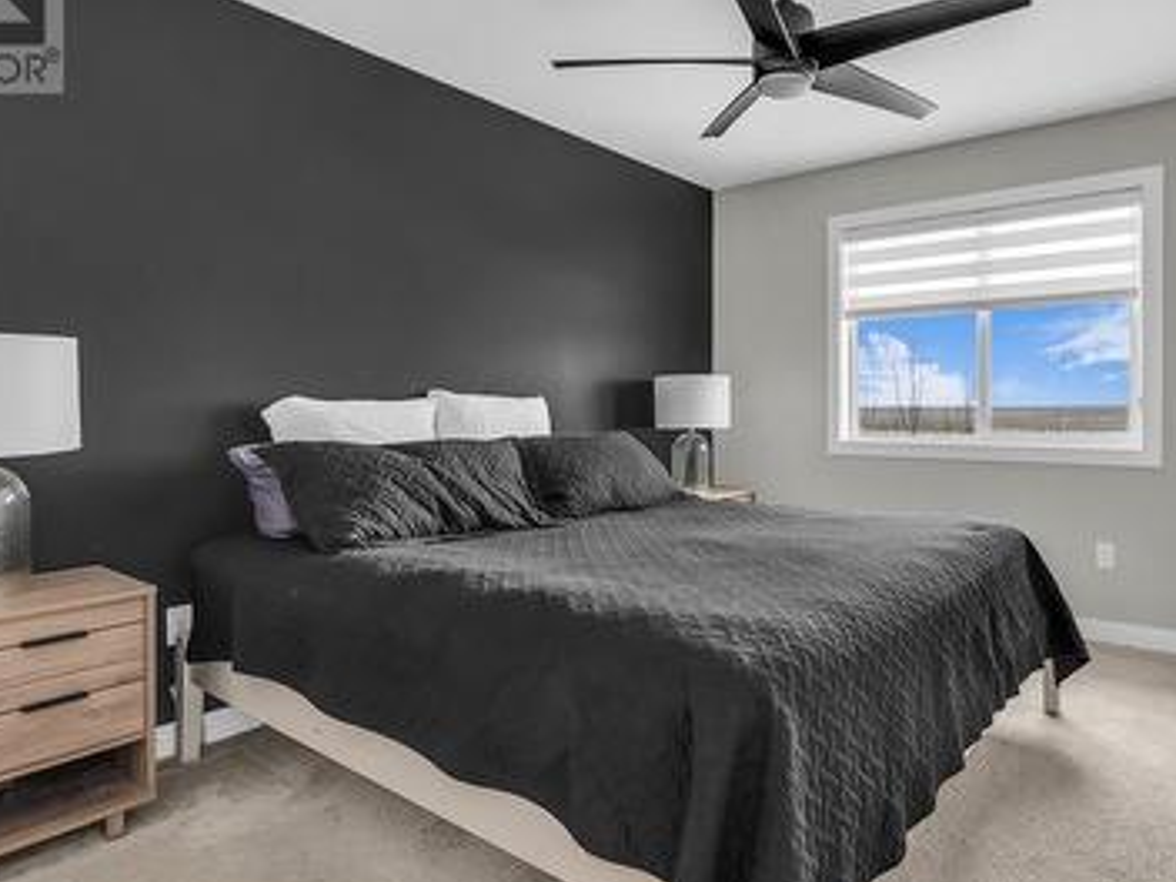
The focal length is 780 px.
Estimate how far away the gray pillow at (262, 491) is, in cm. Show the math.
Opposite edges: (245, 443), (281, 539)
True size ≈ 32.9 cm
Apparent size = √((281 - 245)² + (539 - 443)²) = 103 px
Depth = focal length · true size / apparent size = 780 · 32.9 / 103 = 249.1 cm
